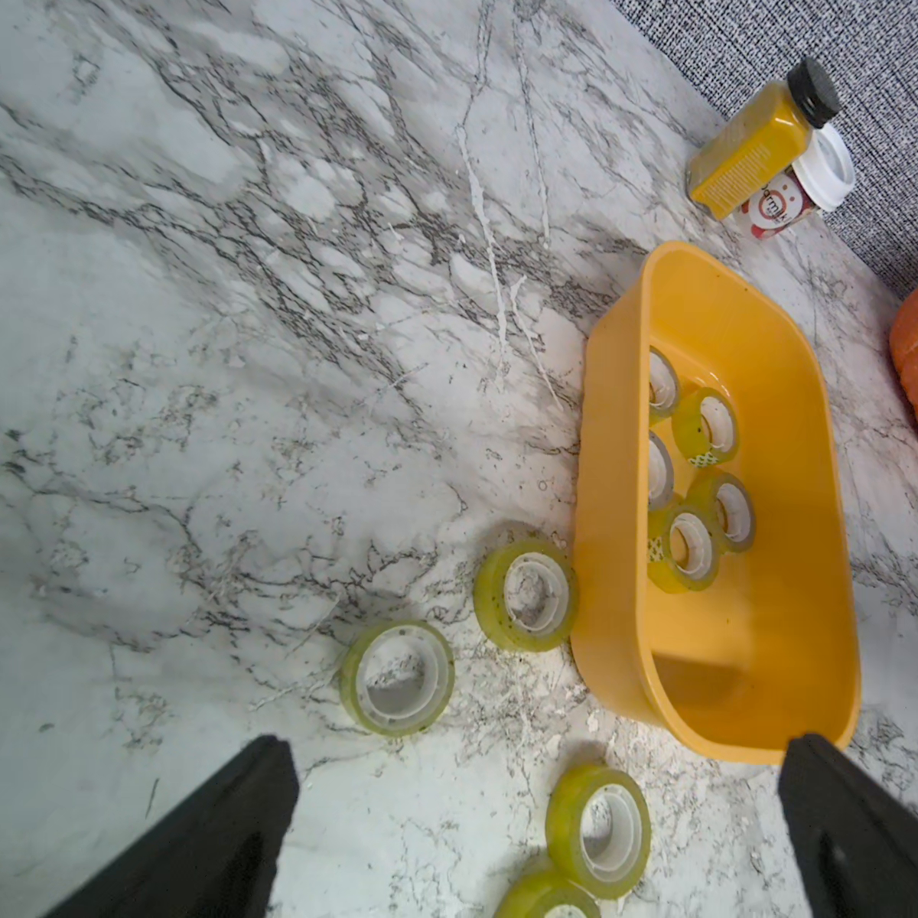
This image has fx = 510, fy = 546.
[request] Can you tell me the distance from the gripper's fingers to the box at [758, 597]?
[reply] roughly 265 mm
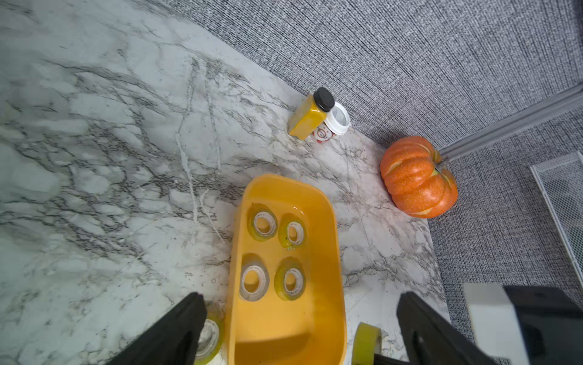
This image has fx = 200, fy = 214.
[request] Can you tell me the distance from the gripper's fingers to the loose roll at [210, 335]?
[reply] roughly 208 mm
